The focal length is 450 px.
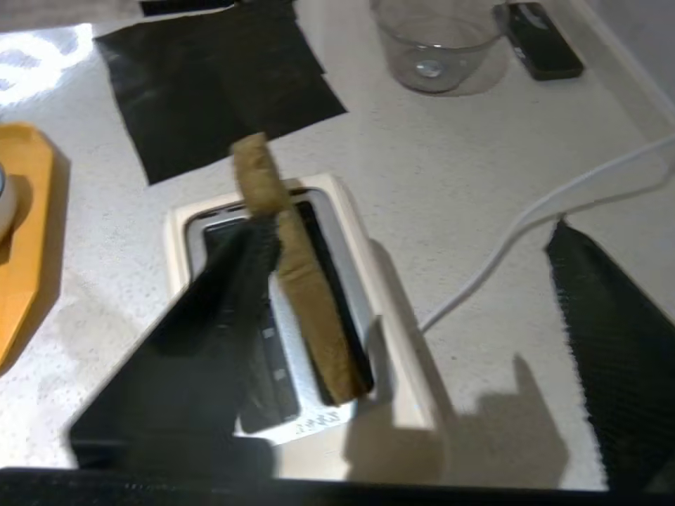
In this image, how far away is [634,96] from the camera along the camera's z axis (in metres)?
0.583

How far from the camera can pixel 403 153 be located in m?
0.553

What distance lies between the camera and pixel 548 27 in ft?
2.213

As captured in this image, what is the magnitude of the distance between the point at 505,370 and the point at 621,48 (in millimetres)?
490

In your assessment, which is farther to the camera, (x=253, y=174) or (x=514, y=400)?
(x=514, y=400)

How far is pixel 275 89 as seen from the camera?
1.841ft

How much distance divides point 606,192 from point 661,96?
0.159 m

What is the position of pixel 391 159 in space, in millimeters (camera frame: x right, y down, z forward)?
(65, -113, 547)

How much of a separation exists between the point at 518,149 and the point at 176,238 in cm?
44.2

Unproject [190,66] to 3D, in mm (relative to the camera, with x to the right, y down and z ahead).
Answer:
(-184, -234, 586)

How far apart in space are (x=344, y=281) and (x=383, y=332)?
4.0 centimetres

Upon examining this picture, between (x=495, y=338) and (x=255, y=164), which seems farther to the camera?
(x=495, y=338)

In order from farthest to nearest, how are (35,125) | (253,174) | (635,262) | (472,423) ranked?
(35,125) → (635,262) → (472,423) → (253,174)

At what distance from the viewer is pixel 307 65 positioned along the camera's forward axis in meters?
0.589

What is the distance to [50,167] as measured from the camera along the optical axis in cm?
51.0

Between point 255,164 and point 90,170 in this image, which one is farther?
point 90,170

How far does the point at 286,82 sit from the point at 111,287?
1.017ft

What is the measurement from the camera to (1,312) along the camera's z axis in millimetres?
434

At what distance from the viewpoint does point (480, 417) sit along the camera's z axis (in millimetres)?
396

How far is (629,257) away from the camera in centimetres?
48.1

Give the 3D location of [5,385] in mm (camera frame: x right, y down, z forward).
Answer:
(-285, 115, 412)

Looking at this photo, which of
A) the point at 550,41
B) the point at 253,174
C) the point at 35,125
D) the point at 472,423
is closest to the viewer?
the point at 253,174

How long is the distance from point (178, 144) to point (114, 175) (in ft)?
0.242
